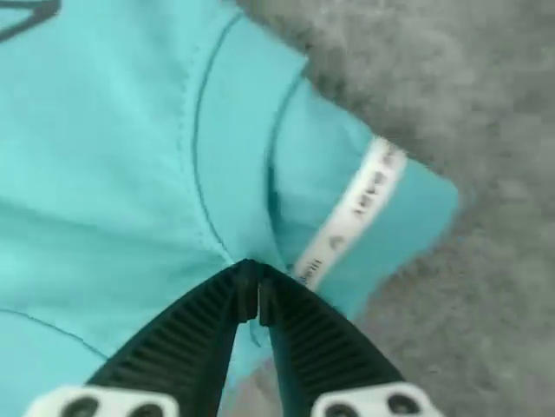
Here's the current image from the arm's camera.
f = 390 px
Between the spot at (332, 400) and the spot at (503, 385), the one more in the foreground is the spot at (332, 400).
The z-distance from the camera to the spot at (484, 79) is 118 mm.
Looking at the spot at (153, 41) and the spot at (484, 175), the one further back is the spot at (484, 175).
From the viewpoint of this photo, the spot at (87, 125) is 112 mm away.
In this image, the depth of the spot at (206, 223) is roughly 121 mm.
Measured point to point, the spot at (503, 385) and the spot at (153, 41) are 184 mm apart.
